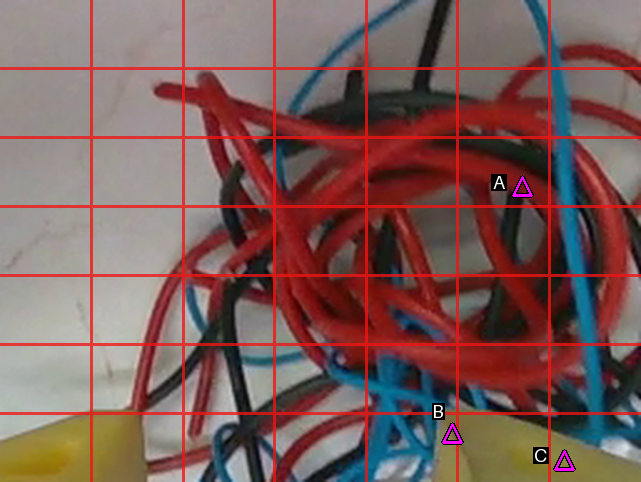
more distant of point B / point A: point A
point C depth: 0.083 m
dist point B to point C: 0.010 m
